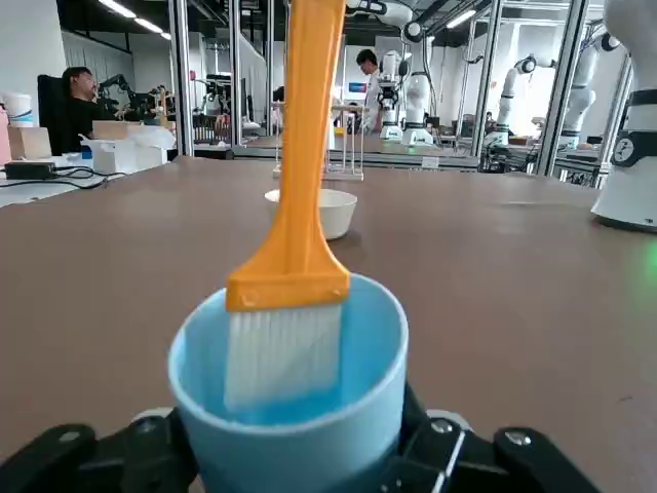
Alignment to the brush @ (296, 204), two components please: lateral and vertical. I need it in cm. Format: JSON Positive means right and up. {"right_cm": 0, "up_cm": 7}
